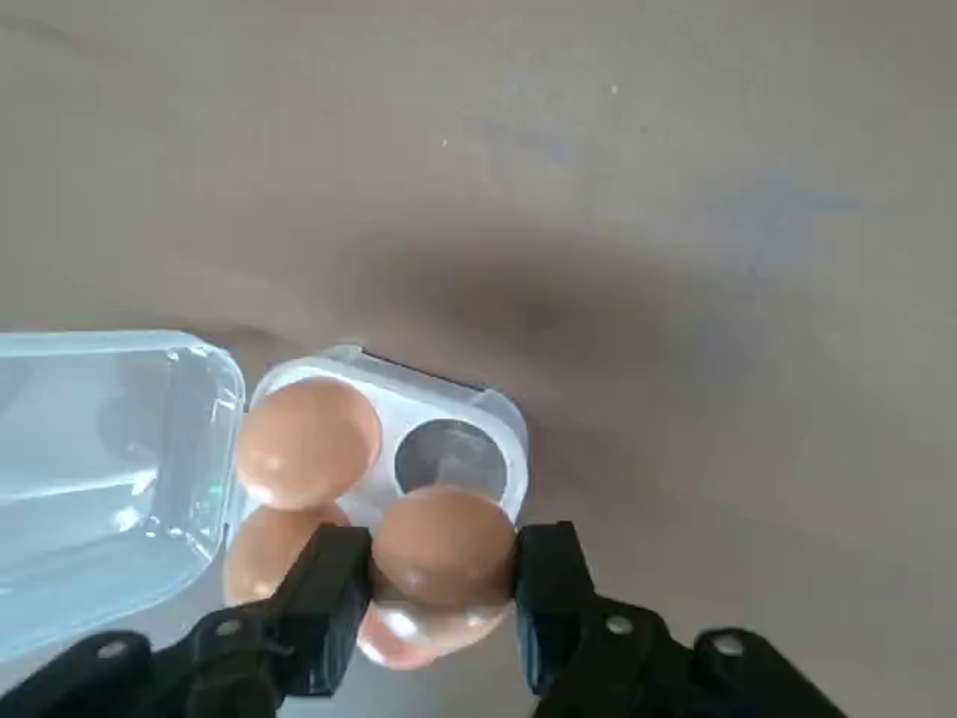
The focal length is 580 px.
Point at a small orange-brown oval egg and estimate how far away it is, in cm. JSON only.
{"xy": [443, 545], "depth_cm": 12.3}
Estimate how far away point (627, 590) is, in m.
0.242
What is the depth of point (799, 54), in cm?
18.6
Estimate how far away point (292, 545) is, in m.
0.202
